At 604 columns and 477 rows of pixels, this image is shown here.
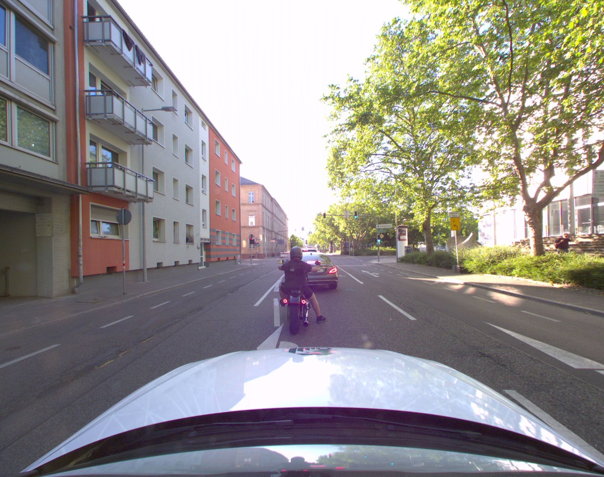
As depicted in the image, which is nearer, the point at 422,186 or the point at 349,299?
the point at 349,299

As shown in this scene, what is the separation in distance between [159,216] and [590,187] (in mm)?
17834

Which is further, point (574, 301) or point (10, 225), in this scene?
point (10, 225)

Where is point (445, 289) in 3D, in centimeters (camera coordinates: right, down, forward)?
(533, 189, 957)

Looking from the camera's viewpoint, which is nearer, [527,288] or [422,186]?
[527,288]

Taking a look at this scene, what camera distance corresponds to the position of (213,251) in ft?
75.8

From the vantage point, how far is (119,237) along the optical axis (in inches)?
485

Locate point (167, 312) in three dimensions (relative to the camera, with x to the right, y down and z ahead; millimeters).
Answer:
(-3585, 1949, 6978)

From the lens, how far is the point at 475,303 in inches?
281

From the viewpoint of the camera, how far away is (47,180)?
7944mm

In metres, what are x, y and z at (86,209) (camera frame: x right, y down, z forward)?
(-8.22, -1.08, 10.20)

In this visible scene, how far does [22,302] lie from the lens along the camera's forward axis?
820 centimetres

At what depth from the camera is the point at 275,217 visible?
6517 centimetres

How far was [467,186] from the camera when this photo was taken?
20487mm

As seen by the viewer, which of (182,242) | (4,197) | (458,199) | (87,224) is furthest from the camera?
(458,199)

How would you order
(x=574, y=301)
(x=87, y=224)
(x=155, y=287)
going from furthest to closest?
(x=155, y=287)
(x=87, y=224)
(x=574, y=301)

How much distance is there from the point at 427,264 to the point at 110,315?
19413 mm

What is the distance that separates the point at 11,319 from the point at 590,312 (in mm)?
14004

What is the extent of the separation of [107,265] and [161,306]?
17.0ft

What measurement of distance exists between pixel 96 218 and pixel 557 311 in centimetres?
1579

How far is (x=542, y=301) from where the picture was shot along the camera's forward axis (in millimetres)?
7440

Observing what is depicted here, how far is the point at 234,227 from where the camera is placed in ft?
97.1

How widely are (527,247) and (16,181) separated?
20.0 m
